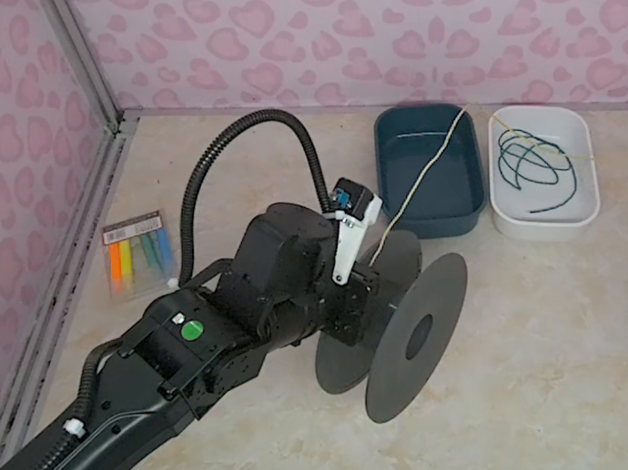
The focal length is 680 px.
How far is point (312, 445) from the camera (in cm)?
86.0
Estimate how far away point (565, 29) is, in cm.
113.9
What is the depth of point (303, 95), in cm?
124.9
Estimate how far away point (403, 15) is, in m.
1.12
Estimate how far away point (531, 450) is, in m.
0.86
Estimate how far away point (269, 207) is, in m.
0.55
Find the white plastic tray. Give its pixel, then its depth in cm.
(543, 177), 112.0 cm
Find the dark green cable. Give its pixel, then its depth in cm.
(571, 162), 115.0 cm
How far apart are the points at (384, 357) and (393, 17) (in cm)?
63.8
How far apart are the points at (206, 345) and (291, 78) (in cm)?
78.8
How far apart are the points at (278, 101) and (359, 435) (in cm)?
63.0
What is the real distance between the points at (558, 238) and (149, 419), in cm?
73.1
